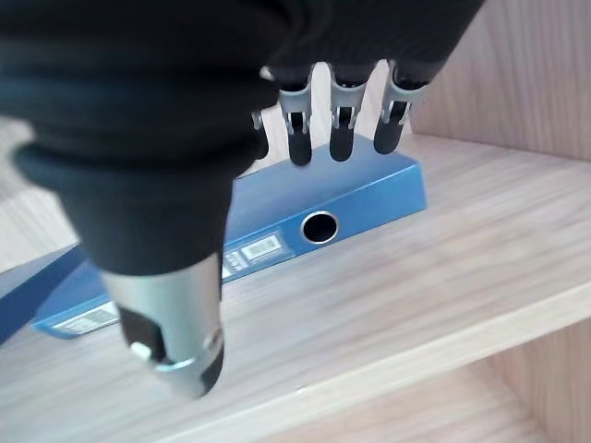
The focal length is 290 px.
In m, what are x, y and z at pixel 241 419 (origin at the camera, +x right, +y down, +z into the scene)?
(-0.018, 0.082, 0.131)

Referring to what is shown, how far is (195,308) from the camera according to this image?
7.2 centimetres

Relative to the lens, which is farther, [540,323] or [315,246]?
[315,246]

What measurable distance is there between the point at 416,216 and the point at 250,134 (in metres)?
0.192

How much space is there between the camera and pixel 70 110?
4.5 centimetres

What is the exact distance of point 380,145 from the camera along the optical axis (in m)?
0.168

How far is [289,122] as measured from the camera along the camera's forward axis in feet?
0.531

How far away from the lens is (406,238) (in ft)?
0.654

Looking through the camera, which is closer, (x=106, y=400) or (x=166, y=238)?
(x=166, y=238)

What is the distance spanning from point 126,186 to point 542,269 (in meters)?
0.172

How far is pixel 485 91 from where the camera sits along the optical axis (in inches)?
11.19

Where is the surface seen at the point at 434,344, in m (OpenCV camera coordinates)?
(0.065, 0.046, 0.124)

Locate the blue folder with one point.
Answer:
(305, 216)

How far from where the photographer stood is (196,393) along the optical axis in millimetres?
87

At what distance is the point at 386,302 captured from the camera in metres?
0.153

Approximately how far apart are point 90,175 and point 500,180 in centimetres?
26.3

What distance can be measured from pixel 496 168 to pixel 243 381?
0.822 feet

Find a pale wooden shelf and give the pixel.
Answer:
(443, 268)
